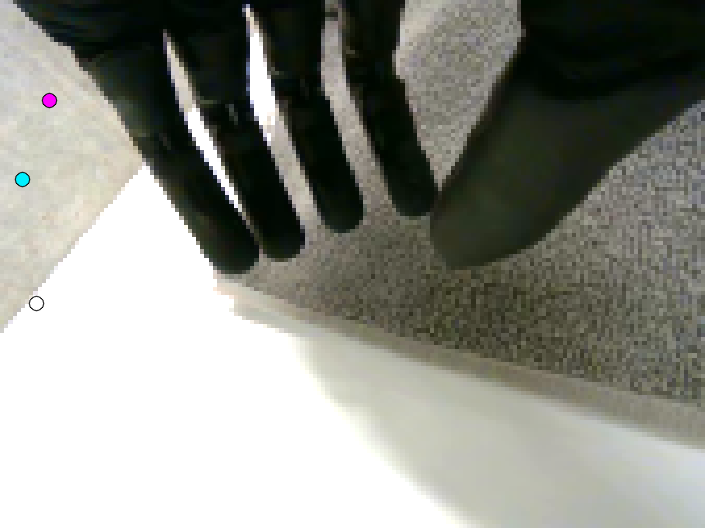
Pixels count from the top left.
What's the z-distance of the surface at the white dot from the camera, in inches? 21.1
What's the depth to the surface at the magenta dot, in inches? 21.7
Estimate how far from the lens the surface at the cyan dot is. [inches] 21.4
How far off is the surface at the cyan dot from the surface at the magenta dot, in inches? 4.2
